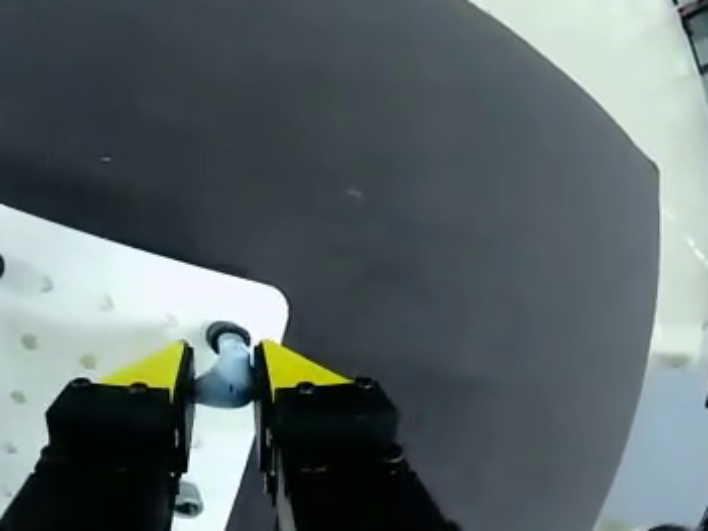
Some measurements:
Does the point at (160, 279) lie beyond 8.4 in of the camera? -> no
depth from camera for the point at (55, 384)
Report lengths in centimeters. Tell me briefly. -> The camera sees the point at (55, 384) at a depth of 10.6 cm.
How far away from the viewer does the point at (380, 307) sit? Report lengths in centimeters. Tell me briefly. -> The point at (380, 307) has a depth from the camera of 16.9 cm.
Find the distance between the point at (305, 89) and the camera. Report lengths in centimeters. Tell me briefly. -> The point at (305, 89) has a depth from the camera of 15.5 cm.
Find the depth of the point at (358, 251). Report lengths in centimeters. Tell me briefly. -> Along the camera's viewing axis, the point at (358, 251) is 16.4 cm out.
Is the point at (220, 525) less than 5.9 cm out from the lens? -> no
